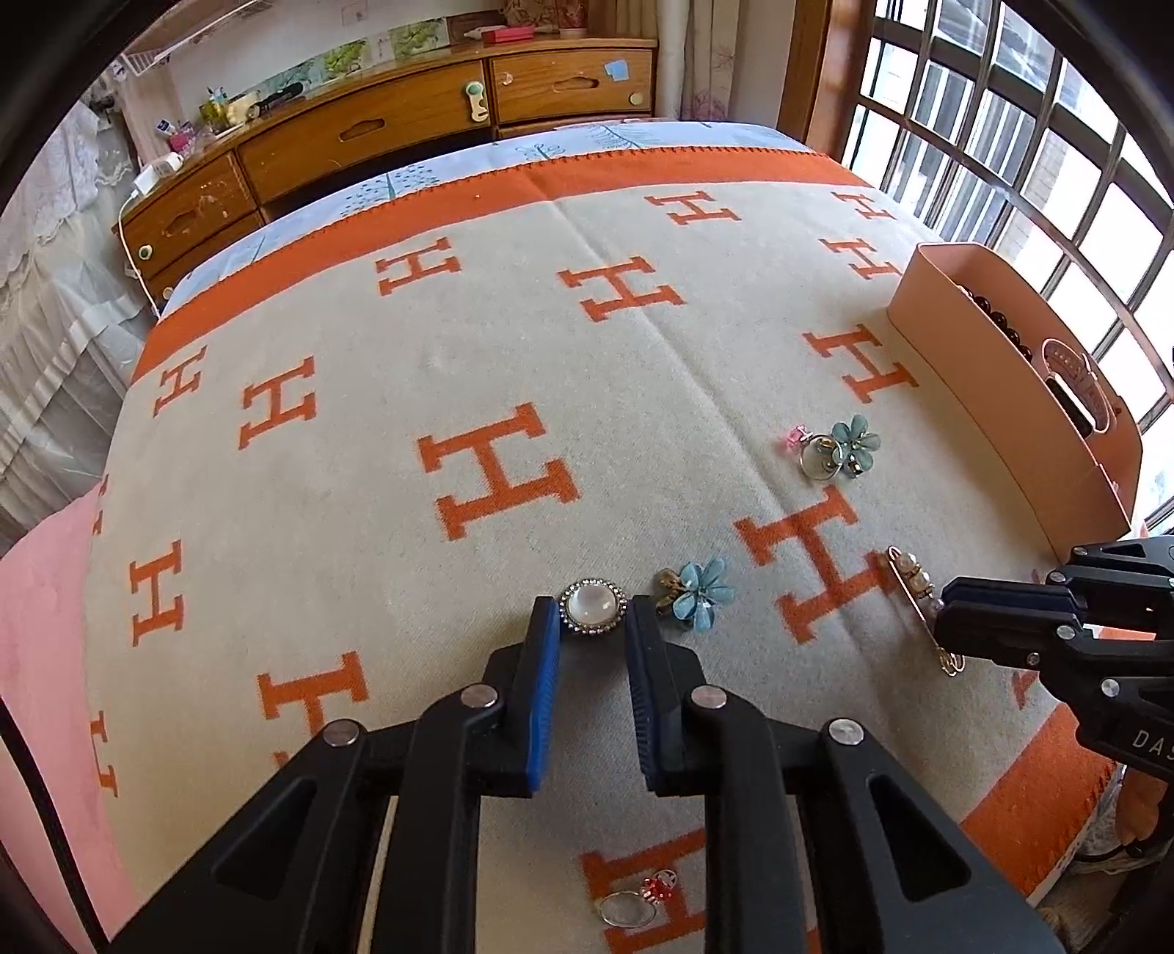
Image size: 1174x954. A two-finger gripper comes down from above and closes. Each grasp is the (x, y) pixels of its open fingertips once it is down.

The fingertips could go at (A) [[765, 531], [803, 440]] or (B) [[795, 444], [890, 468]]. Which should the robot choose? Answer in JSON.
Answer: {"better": "B", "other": "misses"}

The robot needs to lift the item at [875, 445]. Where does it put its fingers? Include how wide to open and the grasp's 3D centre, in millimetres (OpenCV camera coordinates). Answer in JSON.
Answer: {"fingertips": [[831, 411], [834, 491]], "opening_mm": 37, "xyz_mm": [92, -18, 149]}

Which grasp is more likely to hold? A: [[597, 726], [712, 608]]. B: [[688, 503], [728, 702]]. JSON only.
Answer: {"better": "B", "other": "finger_hits_object"}

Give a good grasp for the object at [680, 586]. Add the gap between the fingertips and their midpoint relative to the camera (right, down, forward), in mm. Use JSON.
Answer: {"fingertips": [[646, 553], [746, 641]], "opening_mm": 40, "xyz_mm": [33, 29, 128]}

